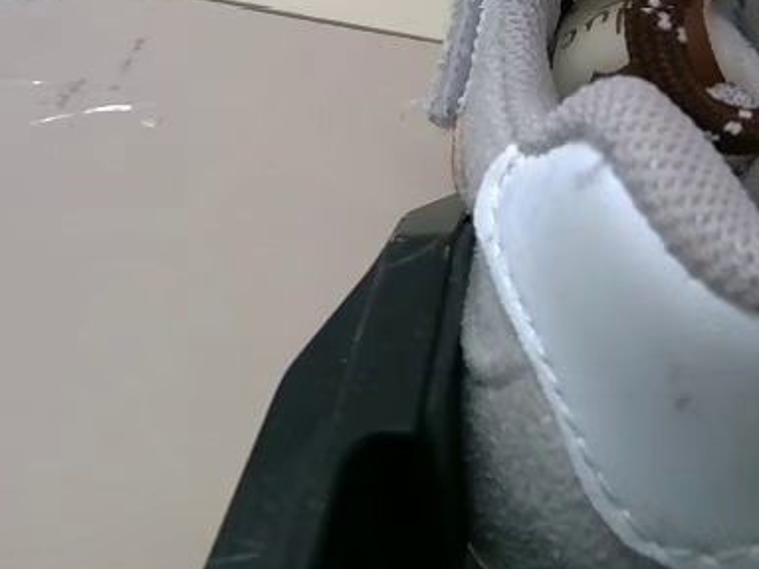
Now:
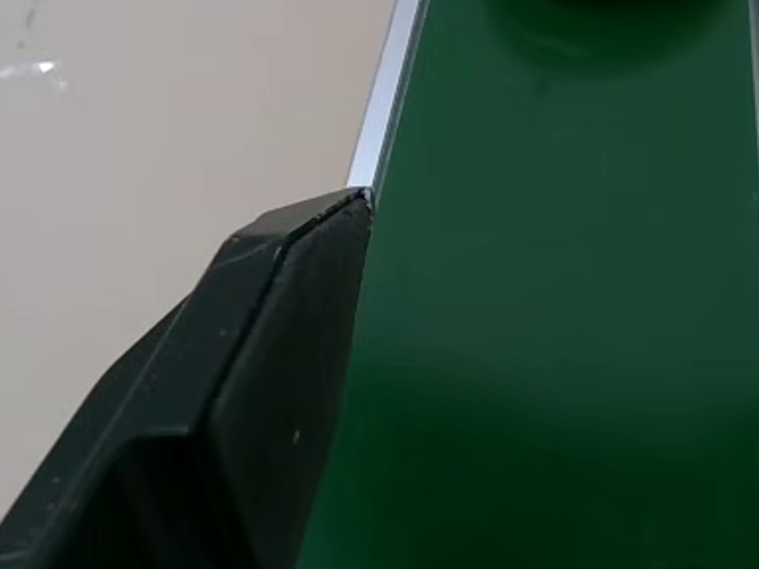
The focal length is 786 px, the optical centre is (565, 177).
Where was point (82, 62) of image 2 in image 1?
[173, 105]
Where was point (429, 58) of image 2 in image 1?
hidden
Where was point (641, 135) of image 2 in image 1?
out of view
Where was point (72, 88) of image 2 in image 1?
[161, 126]
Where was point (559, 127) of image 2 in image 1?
hidden
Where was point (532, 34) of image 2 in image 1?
hidden
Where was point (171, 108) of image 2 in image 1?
[259, 148]
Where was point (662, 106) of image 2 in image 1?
out of view
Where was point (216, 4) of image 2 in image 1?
[308, 63]
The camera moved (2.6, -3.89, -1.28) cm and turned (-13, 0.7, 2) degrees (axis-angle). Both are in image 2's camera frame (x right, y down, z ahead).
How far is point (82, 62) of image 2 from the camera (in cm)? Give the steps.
Match in image 1: (173, 105)
Lens distortion: small
With the camera's turn undone = (173, 105) rotated by (13, -0.7, -2) degrees = (137, -68)
Parallax in y = -68 - 62 = -130 px
Pixels from centre = -68 - 177 = -245 px
Depth = (focal length * move down - pixels from centre * move ahead) / parallax = (786 * (-3.89) - (-245) * (-1.28)) / (-130) = (-3057.54 - 313.6) / (-130) = -3371.14 / (-130) = 25.9 cm
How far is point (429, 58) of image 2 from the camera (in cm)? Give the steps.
Match in image 1: hidden, so can't triangulate
Depth ~ 18.3 cm
